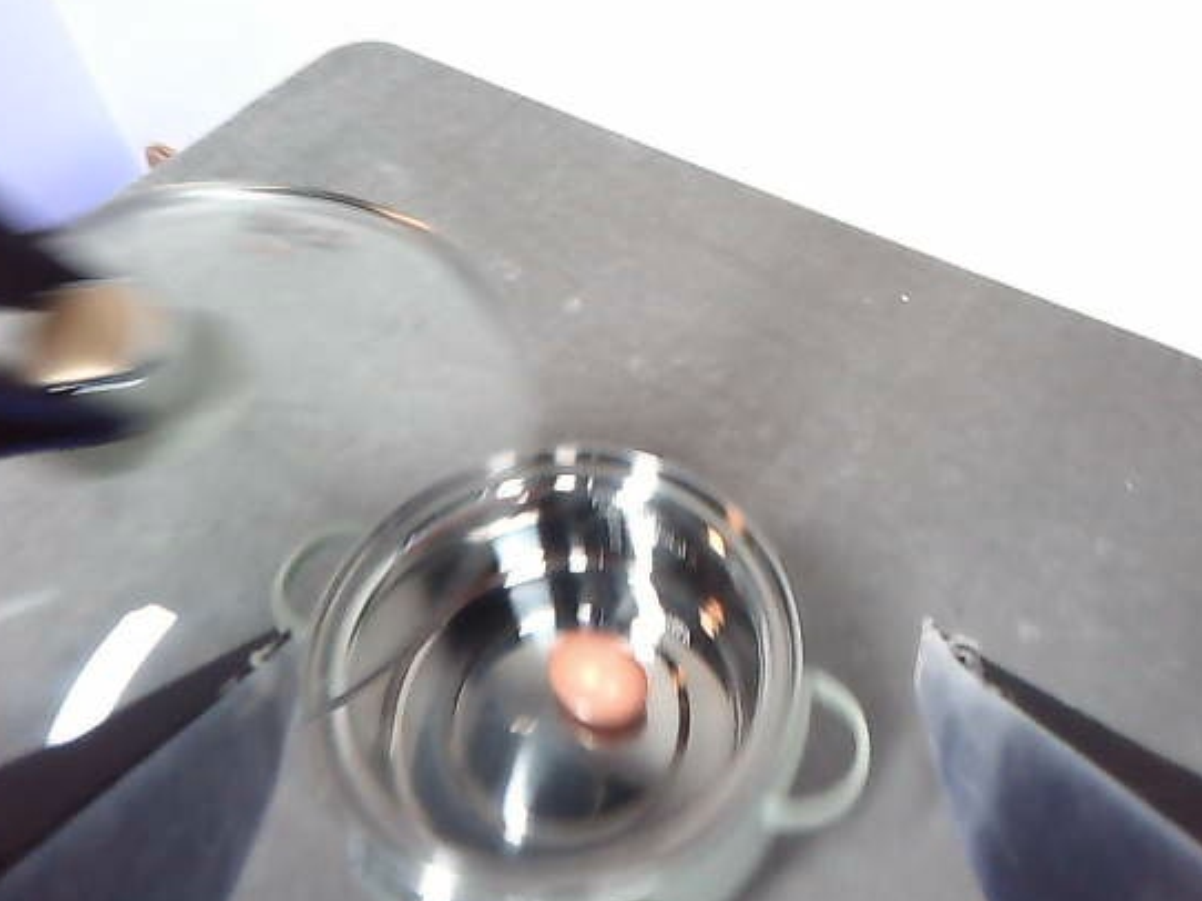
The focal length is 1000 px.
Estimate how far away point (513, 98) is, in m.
0.95
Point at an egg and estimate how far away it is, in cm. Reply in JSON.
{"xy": [597, 677], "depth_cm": 52.6}
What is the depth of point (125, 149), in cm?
127.1
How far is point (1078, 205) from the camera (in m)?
0.70
